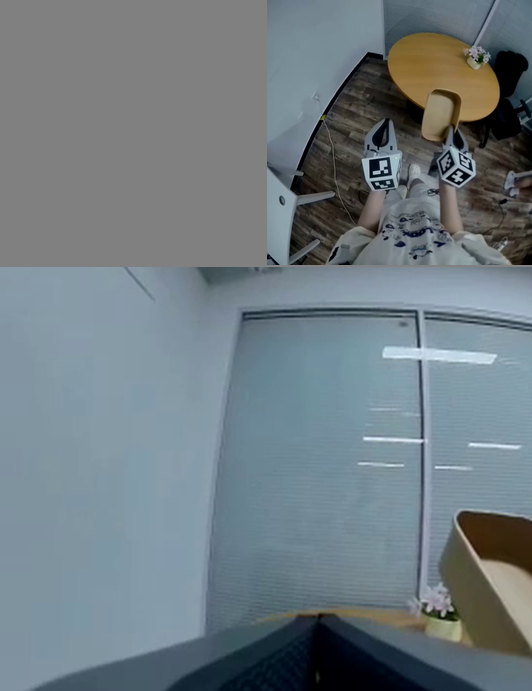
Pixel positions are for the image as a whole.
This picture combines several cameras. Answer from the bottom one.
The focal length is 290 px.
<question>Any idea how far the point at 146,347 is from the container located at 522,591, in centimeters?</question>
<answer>That's roughly 146.6 cm.</answer>
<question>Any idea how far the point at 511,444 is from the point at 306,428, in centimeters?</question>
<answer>That's roughly 105.4 cm.</answer>
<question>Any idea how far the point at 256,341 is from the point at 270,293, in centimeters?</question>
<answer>That's roughly 32.8 cm.</answer>
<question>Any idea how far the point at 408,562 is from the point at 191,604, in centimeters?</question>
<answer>That's roughly 107.9 cm.</answer>
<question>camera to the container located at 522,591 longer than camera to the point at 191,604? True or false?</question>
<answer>false</answer>
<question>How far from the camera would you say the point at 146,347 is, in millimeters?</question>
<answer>About 1234 mm from the camera.</answer>
